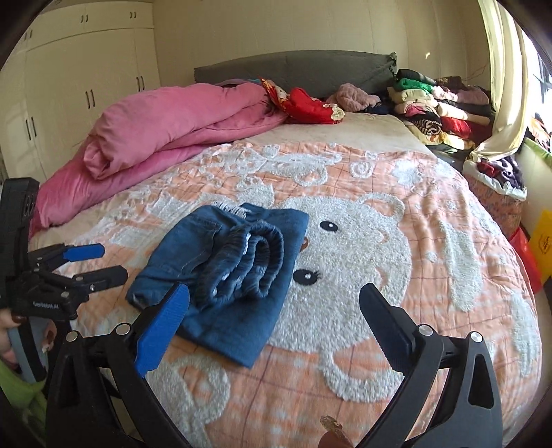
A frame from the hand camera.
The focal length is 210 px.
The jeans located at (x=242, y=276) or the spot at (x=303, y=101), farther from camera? the spot at (x=303, y=101)
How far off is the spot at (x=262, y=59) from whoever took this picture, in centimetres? 165.3 centimetres
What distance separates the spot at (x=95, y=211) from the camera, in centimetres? 48.8 centimetres
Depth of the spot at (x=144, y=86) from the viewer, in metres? 1.927 metres
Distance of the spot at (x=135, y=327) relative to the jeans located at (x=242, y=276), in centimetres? 14.9 centimetres
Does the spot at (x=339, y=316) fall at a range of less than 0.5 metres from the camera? yes
